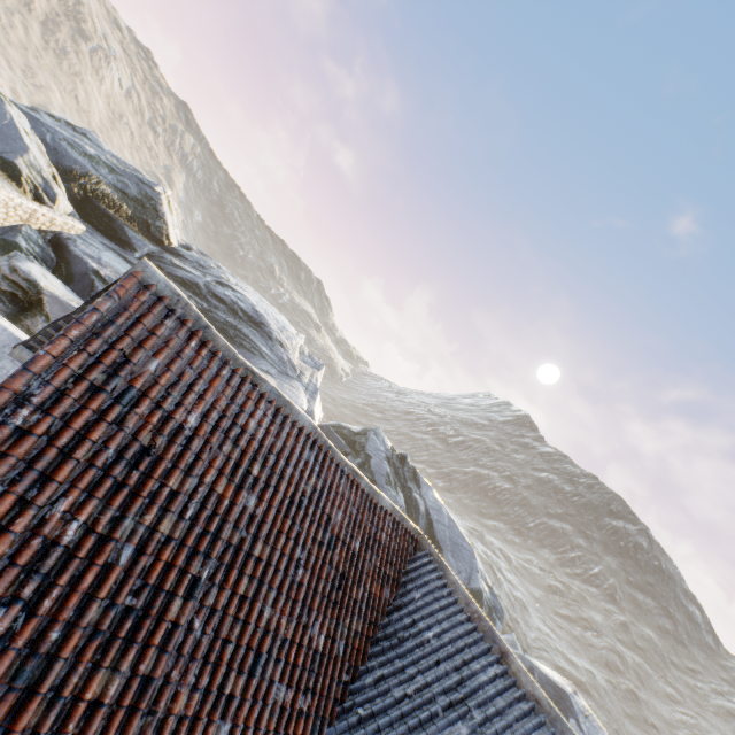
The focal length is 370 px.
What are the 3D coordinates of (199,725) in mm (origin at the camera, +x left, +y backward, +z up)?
(1746, -3814, -3713)

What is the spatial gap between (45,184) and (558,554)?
9127cm

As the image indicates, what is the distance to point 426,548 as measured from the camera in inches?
328

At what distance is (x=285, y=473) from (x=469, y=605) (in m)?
4.72

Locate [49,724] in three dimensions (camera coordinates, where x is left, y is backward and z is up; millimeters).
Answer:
(2513, -2908, -2822)

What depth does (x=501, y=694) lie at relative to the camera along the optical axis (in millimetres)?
5891

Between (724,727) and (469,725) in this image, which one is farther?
(724,727)

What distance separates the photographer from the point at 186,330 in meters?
4.64

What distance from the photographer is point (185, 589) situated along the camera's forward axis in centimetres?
402

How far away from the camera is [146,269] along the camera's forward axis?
4301 mm

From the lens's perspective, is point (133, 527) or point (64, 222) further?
point (64, 222)

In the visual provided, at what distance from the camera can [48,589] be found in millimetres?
3086

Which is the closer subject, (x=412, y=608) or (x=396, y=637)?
(x=396, y=637)

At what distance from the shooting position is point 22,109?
15.8 metres

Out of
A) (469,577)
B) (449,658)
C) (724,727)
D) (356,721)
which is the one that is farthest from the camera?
(724,727)

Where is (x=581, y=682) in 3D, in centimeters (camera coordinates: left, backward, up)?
(-2249, -3859, -3311)

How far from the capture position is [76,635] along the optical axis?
3148 mm

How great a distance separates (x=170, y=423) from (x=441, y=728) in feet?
19.3

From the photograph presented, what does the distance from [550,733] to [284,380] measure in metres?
18.0

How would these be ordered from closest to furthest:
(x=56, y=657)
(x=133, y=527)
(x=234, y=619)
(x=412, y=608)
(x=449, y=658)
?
(x=56, y=657) → (x=133, y=527) → (x=234, y=619) → (x=449, y=658) → (x=412, y=608)

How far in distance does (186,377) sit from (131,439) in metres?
0.94

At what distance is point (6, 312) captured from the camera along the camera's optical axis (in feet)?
32.8

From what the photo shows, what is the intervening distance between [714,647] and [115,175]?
11855 cm
